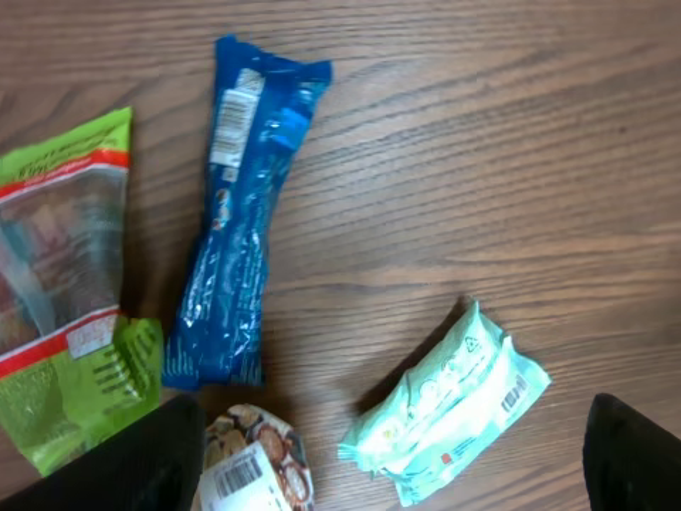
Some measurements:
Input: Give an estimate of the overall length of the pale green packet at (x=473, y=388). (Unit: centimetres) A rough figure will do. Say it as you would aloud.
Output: eleven centimetres
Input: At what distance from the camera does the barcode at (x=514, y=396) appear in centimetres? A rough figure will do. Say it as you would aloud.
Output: twenty-nine centimetres
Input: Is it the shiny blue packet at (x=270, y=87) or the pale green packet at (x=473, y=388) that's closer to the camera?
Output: the shiny blue packet
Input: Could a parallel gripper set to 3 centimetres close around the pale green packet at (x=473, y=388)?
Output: no
